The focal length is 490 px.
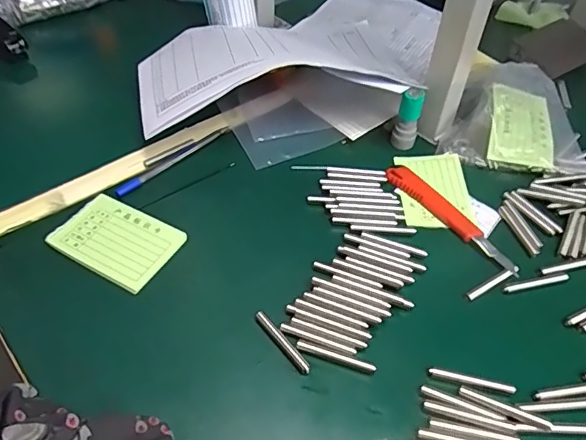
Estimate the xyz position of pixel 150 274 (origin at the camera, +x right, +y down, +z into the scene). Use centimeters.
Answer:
(-11.6, 4.4, 40.4)

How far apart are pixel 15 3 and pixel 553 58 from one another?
745 mm

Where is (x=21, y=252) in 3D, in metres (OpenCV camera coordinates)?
(-0.228, 0.027, 0.414)

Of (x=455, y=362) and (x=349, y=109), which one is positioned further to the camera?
(x=349, y=109)

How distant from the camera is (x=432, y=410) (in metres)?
0.331

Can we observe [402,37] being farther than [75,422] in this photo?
Yes

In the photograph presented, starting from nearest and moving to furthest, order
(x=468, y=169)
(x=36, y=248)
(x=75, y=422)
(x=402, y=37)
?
(x=75, y=422) < (x=36, y=248) < (x=468, y=169) < (x=402, y=37)

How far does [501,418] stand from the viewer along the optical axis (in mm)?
328

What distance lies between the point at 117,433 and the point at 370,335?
185mm

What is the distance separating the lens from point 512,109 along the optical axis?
0.521 metres

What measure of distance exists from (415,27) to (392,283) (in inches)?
16.00

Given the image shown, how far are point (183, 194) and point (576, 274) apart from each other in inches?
14.08

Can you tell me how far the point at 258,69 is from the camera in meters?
0.461

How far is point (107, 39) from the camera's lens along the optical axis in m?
0.768

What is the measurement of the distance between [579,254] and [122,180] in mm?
427

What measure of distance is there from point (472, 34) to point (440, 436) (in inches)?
13.62

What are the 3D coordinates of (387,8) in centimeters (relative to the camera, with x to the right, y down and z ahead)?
(13.3, -29.8, 69.5)

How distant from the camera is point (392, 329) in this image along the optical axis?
14.65 inches

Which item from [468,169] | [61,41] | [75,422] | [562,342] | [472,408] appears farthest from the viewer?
[61,41]

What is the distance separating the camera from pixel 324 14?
0.695 m

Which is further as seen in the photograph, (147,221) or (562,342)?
(147,221)

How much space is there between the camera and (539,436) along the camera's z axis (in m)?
0.321

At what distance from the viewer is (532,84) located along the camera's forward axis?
1.958 ft
